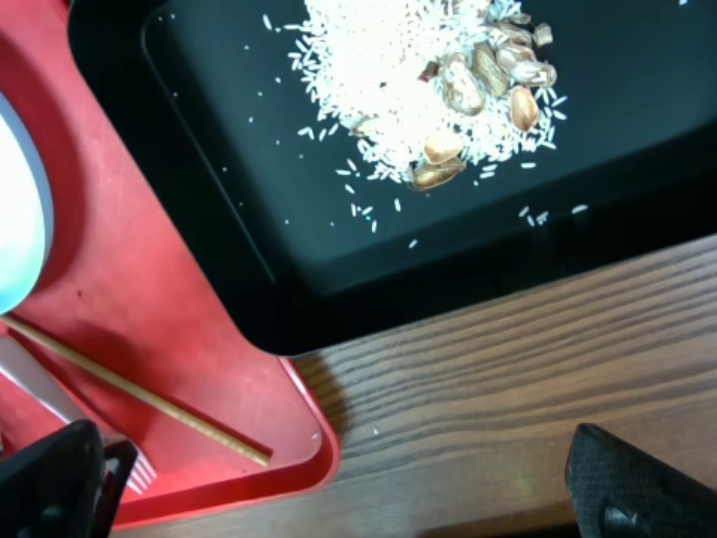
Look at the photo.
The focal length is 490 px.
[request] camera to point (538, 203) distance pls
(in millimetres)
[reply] 234mm
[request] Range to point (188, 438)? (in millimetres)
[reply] 347mm
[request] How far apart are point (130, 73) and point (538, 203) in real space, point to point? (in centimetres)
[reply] 20.1cm
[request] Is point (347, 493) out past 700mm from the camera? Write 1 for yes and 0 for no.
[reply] 0
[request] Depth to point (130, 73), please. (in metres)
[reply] 0.219m
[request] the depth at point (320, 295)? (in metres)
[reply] 0.275m
